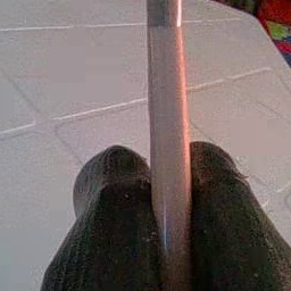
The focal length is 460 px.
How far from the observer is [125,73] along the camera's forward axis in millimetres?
325

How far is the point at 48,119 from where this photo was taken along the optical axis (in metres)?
0.237

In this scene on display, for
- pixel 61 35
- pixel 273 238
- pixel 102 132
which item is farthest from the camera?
pixel 61 35

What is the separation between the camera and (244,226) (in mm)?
69

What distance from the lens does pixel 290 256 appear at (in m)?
0.068

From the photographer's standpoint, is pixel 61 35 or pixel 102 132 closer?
pixel 102 132

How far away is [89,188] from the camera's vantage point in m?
0.083

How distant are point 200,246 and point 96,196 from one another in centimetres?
1.8

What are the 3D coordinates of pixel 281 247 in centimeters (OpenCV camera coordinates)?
(2.0, 1.5, 6.8)

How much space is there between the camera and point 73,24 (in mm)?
366

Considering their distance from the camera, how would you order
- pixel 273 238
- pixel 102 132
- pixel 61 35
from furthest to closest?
pixel 61 35 > pixel 102 132 > pixel 273 238

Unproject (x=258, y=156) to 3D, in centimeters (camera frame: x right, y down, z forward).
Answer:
(7.3, 0.7, 30.3)

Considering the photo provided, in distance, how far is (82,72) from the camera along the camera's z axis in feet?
0.985

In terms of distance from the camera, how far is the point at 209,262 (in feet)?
0.217

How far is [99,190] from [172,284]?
0.019m

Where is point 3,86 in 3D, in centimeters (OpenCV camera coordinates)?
(-7.8, -3.3, 24.9)

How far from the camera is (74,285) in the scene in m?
0.062

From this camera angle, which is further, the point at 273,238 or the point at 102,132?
the point at 102,132

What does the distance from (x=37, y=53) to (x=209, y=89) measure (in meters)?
0.141

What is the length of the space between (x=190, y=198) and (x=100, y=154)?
0.073 feet

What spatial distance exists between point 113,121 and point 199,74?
0.149 meters

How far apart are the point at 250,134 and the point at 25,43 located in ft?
0.545
